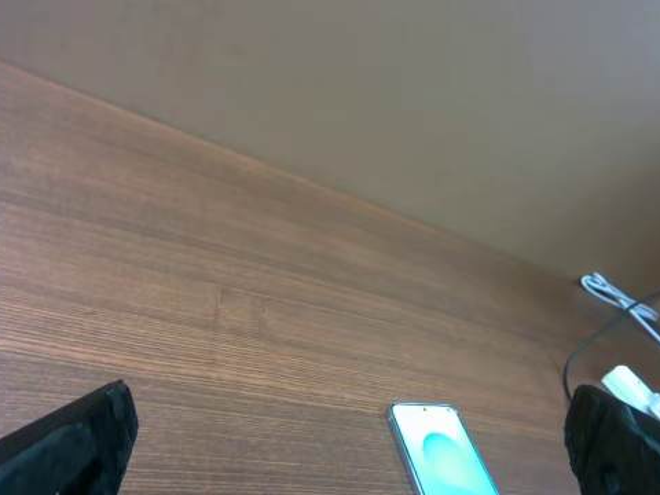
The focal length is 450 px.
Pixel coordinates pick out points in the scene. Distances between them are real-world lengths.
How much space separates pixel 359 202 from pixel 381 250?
11.8 cm

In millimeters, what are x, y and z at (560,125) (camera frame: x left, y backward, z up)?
(-351, -655, 186)

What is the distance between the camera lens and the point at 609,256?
843 millimetres

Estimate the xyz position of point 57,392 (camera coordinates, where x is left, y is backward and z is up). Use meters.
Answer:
(0.148, -0.250, -0.079)

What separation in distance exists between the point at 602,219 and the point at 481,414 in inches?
22.26

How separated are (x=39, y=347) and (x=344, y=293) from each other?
0.263m

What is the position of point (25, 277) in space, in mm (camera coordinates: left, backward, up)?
(198, -301, -19)

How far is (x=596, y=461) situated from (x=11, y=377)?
0.907 ft

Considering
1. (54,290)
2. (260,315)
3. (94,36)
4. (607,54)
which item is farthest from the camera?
(607,54)

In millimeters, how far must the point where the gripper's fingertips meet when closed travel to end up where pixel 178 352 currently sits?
240

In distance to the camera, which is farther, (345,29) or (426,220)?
(426,220)

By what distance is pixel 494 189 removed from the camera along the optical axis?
0.708m

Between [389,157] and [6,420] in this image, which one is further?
[389,157]

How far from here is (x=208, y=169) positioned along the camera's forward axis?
52.9 centimetres

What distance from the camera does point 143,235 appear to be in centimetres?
38.6

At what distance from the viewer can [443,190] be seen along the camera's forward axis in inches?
27.37

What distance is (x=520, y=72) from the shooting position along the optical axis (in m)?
0.596

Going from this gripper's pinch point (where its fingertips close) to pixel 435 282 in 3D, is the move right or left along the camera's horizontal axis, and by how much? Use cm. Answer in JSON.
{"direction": "right", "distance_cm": 13.1}

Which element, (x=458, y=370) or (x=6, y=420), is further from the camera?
(x=458, y=370)

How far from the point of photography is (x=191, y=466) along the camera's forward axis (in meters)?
0.249

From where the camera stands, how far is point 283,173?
2.040ft

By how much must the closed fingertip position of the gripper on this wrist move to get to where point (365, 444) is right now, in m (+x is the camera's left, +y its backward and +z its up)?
(-0.020, -0.218, -0.106)

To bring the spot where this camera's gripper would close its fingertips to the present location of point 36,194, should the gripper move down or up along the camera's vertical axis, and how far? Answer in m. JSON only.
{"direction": "up", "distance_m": 0.076}

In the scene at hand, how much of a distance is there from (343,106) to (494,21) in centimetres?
21.9

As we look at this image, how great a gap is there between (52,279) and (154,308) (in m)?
0.067

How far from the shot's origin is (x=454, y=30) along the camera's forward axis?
55.2cm

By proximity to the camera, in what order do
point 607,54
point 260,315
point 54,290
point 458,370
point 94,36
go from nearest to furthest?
point 54,290, point 260,315, point 458,370, point 94,36, point 607,54
